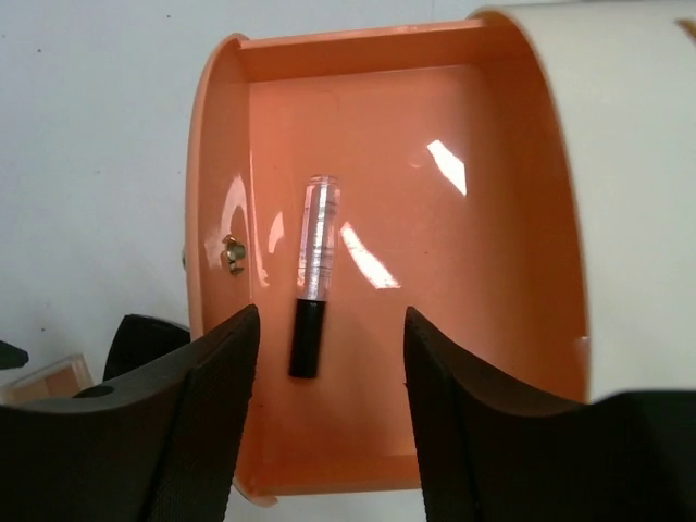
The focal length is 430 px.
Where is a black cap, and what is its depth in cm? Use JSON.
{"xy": [307, 339], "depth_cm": 18.4}
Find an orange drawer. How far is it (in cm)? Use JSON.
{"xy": [359, 131], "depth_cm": 20.1}
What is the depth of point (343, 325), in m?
0.192
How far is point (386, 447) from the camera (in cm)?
18.3
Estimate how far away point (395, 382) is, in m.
0.188
